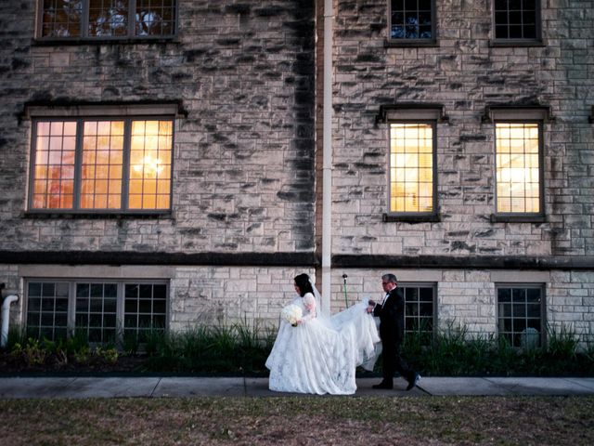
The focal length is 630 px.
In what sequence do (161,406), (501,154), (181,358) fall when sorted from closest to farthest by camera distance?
(161,406), (181,358), (501,154)

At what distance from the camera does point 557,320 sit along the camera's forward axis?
1277 centimetres

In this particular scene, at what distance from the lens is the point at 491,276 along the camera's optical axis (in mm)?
12852

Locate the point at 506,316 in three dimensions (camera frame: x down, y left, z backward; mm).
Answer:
(1916, -4299, -12945)

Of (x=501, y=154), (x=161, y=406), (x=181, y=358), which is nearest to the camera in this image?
(x=161, y=406)

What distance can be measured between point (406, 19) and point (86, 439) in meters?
10.7

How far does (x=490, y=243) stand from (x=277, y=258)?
14.4 feet

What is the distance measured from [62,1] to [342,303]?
8.93m

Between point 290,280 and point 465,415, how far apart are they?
550cm

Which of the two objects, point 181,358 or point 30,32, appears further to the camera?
point 30,32

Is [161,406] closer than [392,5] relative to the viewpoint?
Yes

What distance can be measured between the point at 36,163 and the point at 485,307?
9873 mm

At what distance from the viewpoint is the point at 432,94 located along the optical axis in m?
13.3

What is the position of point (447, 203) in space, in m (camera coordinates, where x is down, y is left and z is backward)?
(-0.40, -3.13, -13.09)

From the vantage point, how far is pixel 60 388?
933 cm

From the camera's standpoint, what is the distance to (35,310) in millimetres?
13070

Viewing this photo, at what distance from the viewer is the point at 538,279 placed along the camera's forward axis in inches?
506

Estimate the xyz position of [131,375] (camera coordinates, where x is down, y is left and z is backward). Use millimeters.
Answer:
(2538, 2754, -10477)

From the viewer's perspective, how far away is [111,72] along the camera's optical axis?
43.8ft

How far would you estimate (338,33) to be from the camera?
13438 mm

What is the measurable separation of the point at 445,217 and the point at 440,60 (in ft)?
10.9

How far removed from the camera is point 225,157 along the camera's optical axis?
13.1 m

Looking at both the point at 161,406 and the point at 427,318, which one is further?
the point at 427,318
